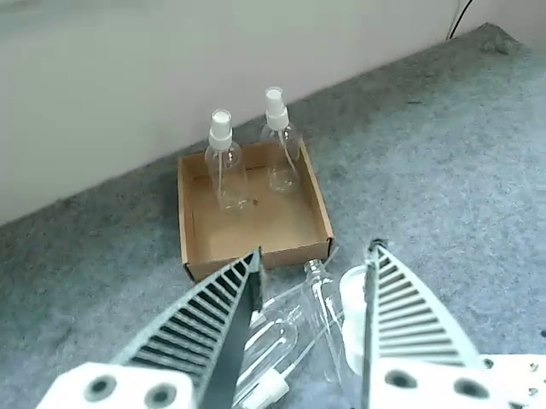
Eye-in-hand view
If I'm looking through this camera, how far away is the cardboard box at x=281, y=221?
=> Roughly 42.2 cm from the viewpoint.
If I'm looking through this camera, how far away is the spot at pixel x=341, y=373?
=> Roughly 33.7 cm from the viewpoint.
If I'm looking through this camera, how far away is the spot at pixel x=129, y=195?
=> Roughly 46.1 cm from the viewpoint.
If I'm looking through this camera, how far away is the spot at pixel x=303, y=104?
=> Roughly 52.3 cm from the viewpoint.
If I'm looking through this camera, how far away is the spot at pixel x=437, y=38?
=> Roughly 66.2 cm from the viewpoint.
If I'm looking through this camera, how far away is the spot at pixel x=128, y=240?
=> Roughly 42.7 cm from the viewpoint.
